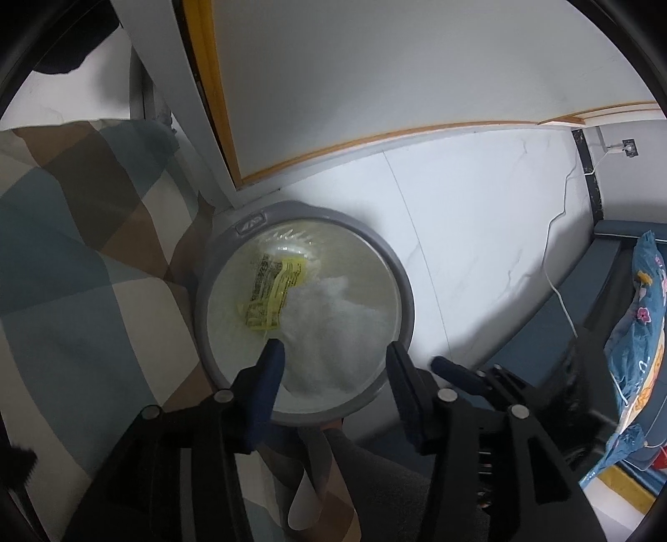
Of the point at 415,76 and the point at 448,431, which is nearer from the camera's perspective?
the point at 448,431

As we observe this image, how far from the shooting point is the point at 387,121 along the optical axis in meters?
0.26

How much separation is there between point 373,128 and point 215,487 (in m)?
0.34

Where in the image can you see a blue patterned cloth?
(642,334)

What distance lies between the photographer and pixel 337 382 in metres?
0.25

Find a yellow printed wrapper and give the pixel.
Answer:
[275,292]

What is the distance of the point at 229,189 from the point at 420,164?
37.7 cm

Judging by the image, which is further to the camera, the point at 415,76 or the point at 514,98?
the point at 514,98

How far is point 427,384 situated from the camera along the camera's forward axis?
0.271ft

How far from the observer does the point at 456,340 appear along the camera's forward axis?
54.3cm

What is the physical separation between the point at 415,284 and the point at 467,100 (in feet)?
1.17

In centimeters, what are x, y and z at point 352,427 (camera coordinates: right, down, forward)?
(4.1, 31.0, 49.4)

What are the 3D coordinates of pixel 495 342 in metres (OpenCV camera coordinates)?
(0.444, 0.161, 0.591)

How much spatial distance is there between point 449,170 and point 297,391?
1.719ft

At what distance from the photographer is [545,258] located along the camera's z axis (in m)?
0.62

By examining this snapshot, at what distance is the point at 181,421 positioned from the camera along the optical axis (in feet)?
0.20

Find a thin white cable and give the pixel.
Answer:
(566, 312)

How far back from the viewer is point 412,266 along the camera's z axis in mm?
494

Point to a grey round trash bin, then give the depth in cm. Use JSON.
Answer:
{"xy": [407, 300], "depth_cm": 25.4}

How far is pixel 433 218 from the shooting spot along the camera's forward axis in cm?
49.2

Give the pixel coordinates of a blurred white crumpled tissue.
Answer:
[334, 334]

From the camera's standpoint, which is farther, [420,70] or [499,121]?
[499,121]
